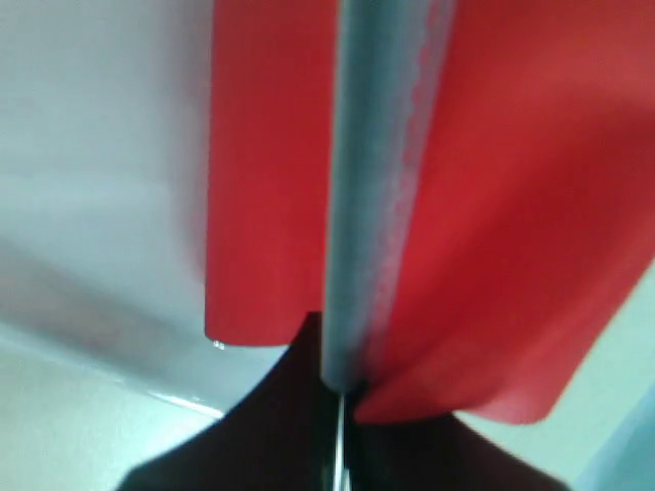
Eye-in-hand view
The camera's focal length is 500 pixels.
Q1. Kindly provide the distance between the spot at <121, 189> and the spot at <139, 266>. Report lengths in cm. Return JSON.
A1. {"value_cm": 2.5}

Q2. Kindly provide the distance between the spot at <106, 363> and the spot at <146, 227>. Report lengths in cm. Return JSON.
A2. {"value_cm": 4.9}

Q3. Kindly provide the distance between the spot at <392, 398> and the spot at <184, 276>. Report lengths in cm. Return JSON.
A3. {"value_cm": 8.9}

Q4. From the camera, how far is the spot at <121, 189> in cm? Return JSON.
A4. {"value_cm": 12.7}

